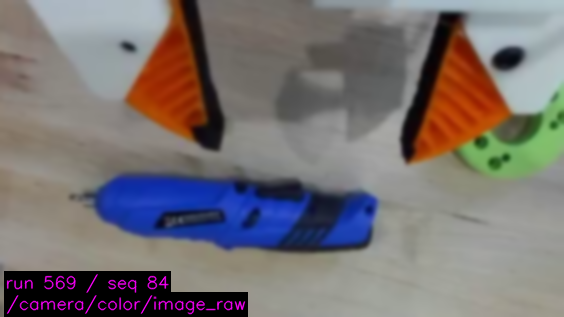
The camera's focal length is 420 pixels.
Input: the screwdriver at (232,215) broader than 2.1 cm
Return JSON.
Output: {"result": true}
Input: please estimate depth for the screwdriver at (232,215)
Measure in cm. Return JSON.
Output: {"result_cm": 29.1}
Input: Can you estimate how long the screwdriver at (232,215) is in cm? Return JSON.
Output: {"result_cm": 19.9}
